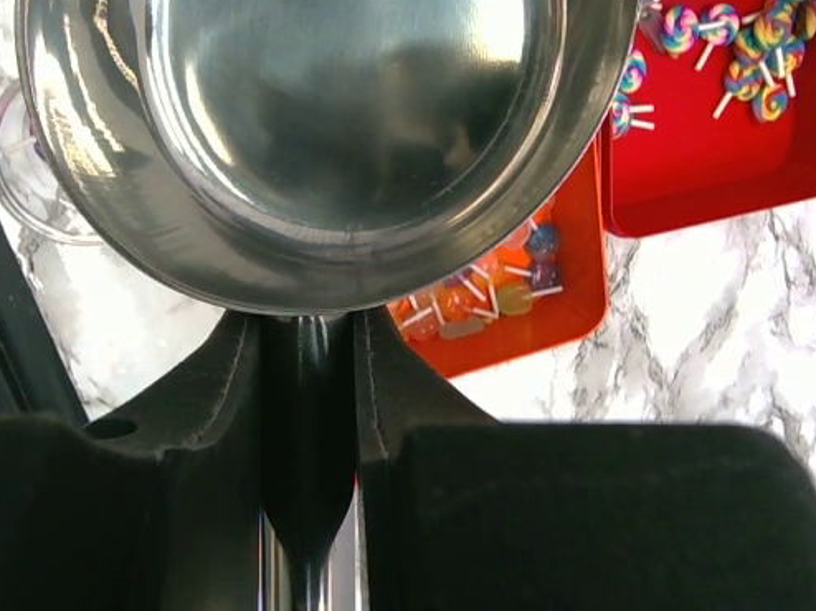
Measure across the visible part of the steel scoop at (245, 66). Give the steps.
Actual span ≈ 11.3 cm
Edge pixels: (22, 66), (620, 66)
Apparent span = 620 - 22 = 598 px
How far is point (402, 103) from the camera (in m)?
0.14
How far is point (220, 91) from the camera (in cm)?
13.7
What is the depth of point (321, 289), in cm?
11.6
